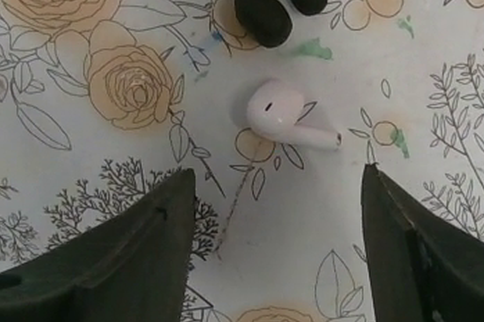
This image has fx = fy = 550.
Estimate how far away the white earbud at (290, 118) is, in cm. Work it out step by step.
Real span: about 3.2 cm
Endpoints: (250, 98), (341, 143)
Span in the image = sqrt((341 - 250)^2 + (143 - 98)^2) = 102 px
Depth = focal length * real span / span in the image = 550 * 3.2 / 102 = 17.3 cm
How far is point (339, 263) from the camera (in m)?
0.186
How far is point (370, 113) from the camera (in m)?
0.175
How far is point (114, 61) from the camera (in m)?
0.166
